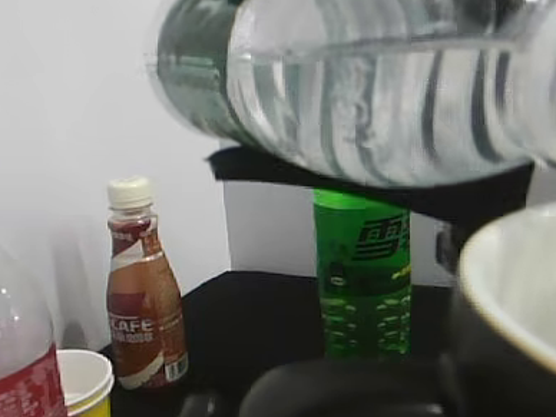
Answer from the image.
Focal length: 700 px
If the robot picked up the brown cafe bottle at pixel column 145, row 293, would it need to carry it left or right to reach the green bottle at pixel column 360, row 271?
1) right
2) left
1)
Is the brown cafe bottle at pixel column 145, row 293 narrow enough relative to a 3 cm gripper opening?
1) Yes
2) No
2)
